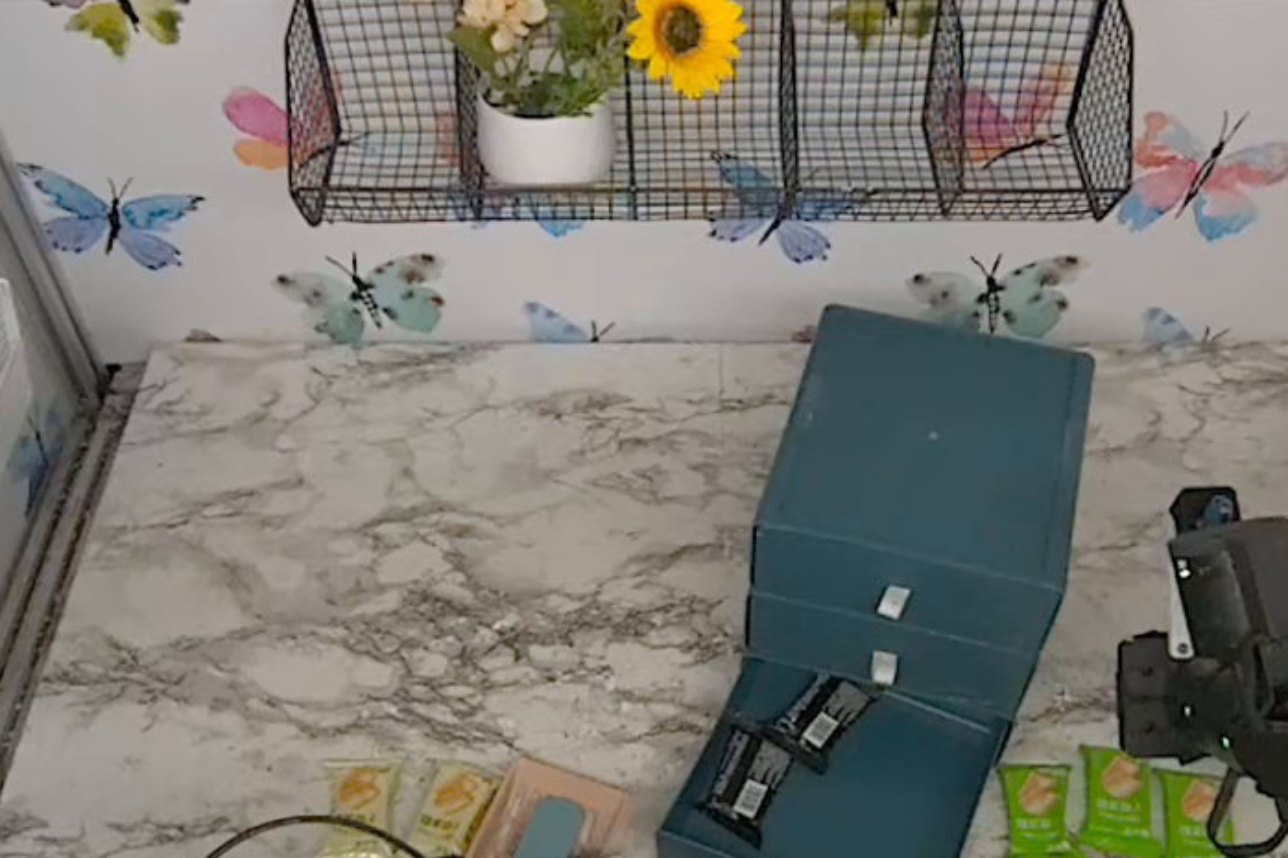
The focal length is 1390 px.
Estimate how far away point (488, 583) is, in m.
1.085
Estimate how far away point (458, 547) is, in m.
1.105
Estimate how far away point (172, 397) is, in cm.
121.1
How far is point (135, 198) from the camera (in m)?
1.126
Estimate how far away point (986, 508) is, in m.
0.847
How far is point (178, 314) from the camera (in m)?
1.232
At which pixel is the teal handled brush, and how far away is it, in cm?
(548, 847), 93.4 cm
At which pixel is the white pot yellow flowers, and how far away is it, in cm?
(561, 6), 86.9 cm
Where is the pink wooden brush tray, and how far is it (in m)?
(536, 822), 0.951 m
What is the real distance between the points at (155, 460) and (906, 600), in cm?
66.9
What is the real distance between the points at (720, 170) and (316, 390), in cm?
39.9
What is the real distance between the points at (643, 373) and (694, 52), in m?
0.426
